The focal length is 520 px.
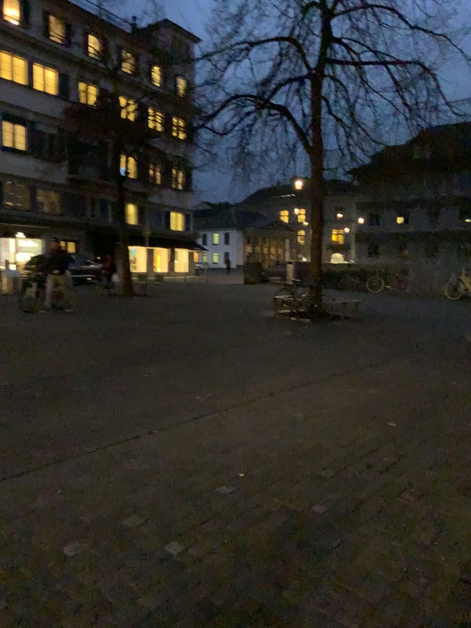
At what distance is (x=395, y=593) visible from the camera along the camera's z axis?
82.4 inches

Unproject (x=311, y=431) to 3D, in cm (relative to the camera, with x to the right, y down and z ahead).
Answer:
(61, 98, 409)

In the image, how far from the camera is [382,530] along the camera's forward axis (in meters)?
2.59

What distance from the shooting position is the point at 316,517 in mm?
2693

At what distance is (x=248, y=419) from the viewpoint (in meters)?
4.37

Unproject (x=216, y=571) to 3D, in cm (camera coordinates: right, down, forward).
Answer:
(-8, 112, 219)

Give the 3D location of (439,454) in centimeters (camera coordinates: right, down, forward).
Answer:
(144, 103, 366)

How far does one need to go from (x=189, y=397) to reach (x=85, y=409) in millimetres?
1002

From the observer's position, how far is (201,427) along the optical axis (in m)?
4.12

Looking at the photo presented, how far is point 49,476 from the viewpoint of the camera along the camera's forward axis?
10.1ft

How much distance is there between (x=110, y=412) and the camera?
440 cm

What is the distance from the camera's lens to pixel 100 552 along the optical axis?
2.31m

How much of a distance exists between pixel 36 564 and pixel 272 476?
147 cm

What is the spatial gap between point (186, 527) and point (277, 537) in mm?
444

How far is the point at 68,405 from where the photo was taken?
4.55m

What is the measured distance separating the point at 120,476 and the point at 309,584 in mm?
1398
